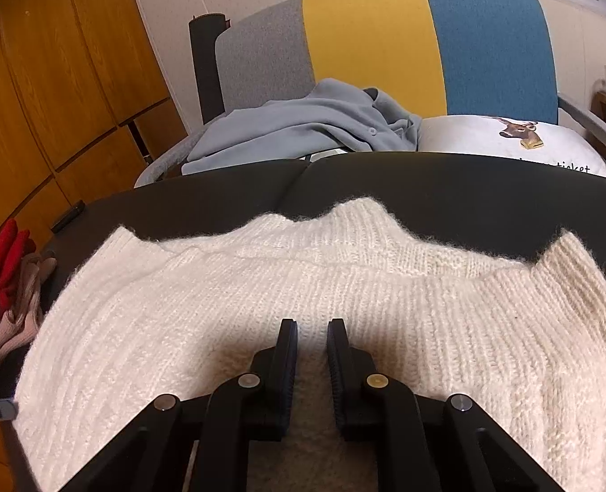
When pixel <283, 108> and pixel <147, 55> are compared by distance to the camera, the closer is pixel <283, 108>.
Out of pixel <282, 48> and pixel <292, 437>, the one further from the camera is pixel <282, 48>.
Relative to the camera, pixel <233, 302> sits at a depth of 13.9 cm.
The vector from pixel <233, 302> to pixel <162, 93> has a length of 145.5 cm.
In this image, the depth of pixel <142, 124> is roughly 104.8 cm.
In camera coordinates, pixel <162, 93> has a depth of 112.4 cm.
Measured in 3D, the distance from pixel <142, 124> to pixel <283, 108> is 84.1 cm.
